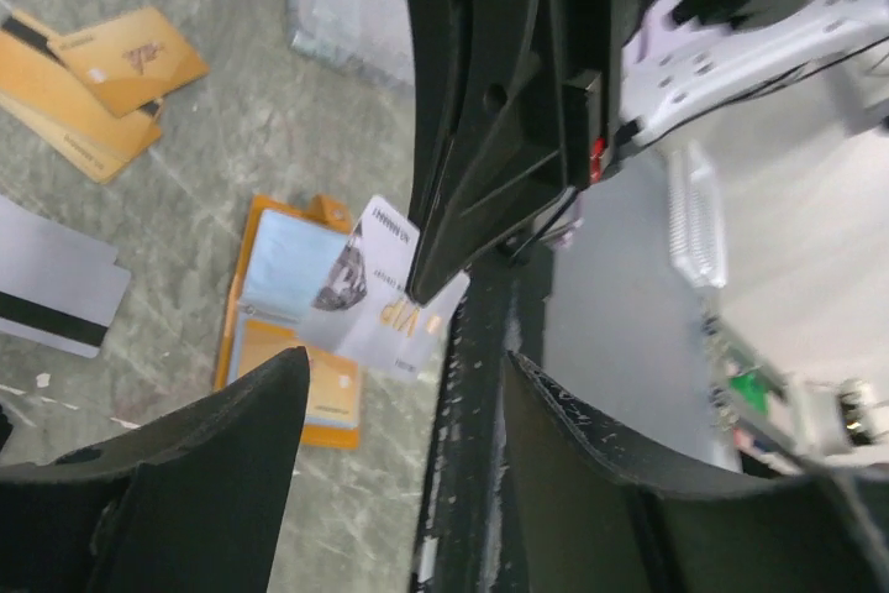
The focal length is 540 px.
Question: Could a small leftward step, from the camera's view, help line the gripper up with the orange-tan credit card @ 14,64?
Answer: yes

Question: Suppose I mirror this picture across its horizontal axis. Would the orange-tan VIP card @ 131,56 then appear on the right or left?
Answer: left

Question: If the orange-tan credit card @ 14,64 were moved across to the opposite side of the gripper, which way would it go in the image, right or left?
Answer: right

